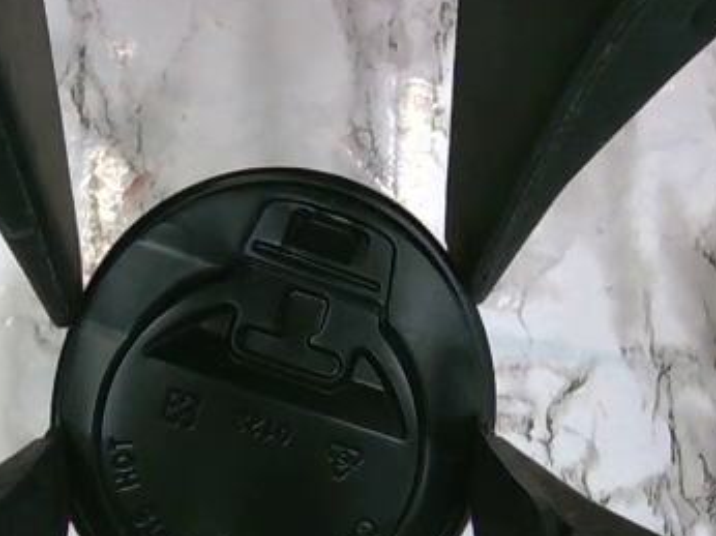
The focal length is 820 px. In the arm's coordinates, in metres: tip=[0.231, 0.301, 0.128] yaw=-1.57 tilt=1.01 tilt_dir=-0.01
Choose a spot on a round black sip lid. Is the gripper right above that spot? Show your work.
Round black sip lid: pixel (278, 392)
Where the gripper would land: (270, 461)
Error right in the picture ≈ 0.002 m
Error up in the picture ≈ 0.012 m
Picture right, in the arm's axes = (cos(yaw), sin(yaw)) = (cos(-1.57), sin(-1.57)) = (0.001, -1.000)
Picture up, in the arm's axes = (-sin(yaw), cos(yaw)) = (1.000, 0.001)
Move = error right · picture right + error up · picture up = 0.002 · (0.001, -1.000) + 0.012 · (1.000, 0.001) = (0.012, -0.002) m
Target = tip + move = (0.231, 0.301) + (0.012, -0.002) = (0.243, 0.299) m
Length of the move = √(0.012² + (-0.002)²) = 0.012 m
Lined up (within 0.02 m)? 0.012 < 0.02, so yes
